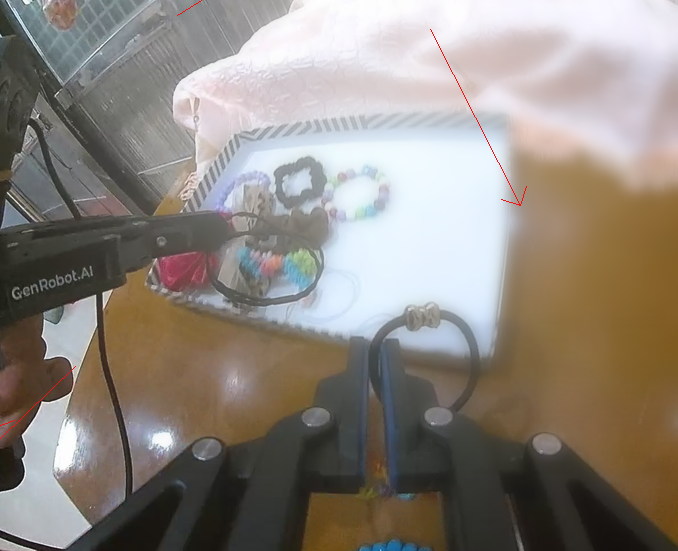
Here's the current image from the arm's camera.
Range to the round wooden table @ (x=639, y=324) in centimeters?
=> 17.4 cm
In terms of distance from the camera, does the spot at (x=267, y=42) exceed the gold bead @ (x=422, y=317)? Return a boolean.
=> true
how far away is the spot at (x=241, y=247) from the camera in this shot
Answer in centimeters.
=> 30.3 cm
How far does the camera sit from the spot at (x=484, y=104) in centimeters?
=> 32.0 cm
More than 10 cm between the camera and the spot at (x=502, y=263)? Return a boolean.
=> true
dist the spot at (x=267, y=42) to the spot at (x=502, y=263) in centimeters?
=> 38.5 cm
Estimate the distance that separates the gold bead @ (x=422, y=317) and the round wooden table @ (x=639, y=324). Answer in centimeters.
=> 18.3 cm
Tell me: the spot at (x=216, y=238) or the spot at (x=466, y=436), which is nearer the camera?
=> the spot at (x=466, y=436)
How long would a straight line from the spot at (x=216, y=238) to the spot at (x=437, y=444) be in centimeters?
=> 14.1 cm
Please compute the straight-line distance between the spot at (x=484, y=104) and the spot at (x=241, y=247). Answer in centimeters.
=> 29.1 cm
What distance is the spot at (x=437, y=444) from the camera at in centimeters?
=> 7.4 cm
